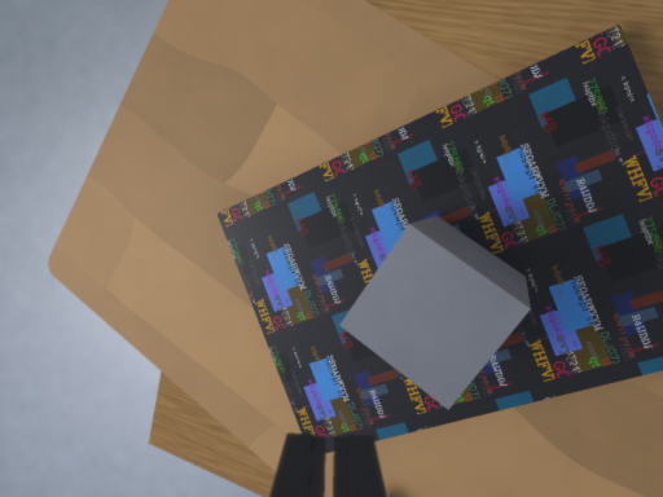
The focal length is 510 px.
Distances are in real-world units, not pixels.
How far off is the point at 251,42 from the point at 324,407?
0.21 m

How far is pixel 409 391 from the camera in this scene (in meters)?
0.27

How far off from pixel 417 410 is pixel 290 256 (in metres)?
0.11

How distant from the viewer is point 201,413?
33.1 centimetres

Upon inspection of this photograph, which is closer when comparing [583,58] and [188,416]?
[583,58]

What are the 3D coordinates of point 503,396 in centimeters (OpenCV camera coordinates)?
(8.5, 7.3, 25.5)

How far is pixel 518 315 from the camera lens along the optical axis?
17.9cm

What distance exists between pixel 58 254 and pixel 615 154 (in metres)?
0.34

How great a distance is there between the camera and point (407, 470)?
0.29m

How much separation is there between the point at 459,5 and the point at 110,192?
9.35 inches

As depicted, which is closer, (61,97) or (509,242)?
(509,242)

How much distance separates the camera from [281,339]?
0.959 ft

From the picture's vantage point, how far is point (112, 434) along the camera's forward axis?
1.35 meters

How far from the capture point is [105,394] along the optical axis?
1.35m

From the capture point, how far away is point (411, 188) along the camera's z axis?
0.26m

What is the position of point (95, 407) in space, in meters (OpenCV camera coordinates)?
(-0.625, 0.420, 1.362)

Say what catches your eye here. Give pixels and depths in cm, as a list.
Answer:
- book (510, 189): 24.4 cm
- block (438, 308): 18.8 cm

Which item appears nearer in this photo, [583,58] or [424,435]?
[583,58]
